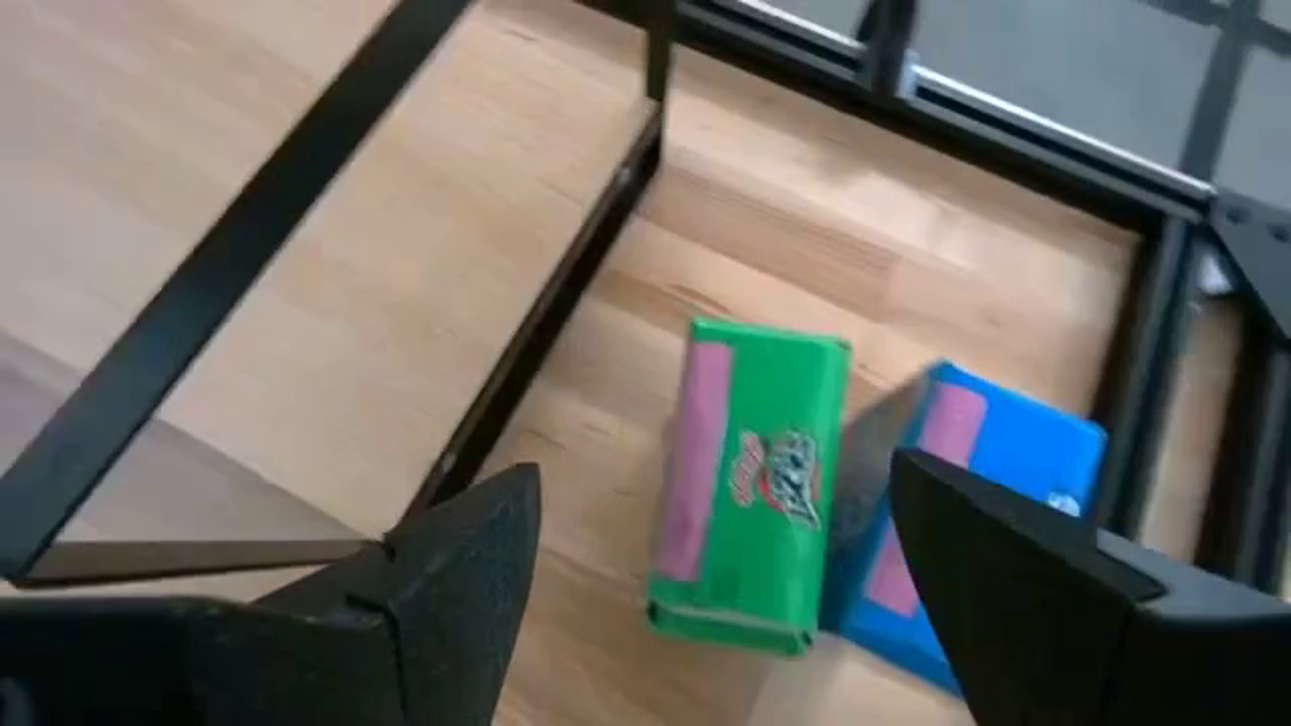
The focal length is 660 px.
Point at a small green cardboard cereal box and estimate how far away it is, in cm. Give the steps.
Pixel: (749, 485)
Edges: (726, 644), (775, 327)
Apparent span = √((775 - 726)² + (644 - 327)²) = 321 px
True span ≈ 7.4 cm
Distance from the camera = focal length · true span / apparent span = 660 · 7.4 / 321 = 15.2 cm
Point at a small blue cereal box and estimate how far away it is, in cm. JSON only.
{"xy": [1025, 448], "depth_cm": 15.6}
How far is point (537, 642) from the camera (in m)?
0.26
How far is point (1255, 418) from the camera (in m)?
0.28
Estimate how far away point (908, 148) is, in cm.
32.3
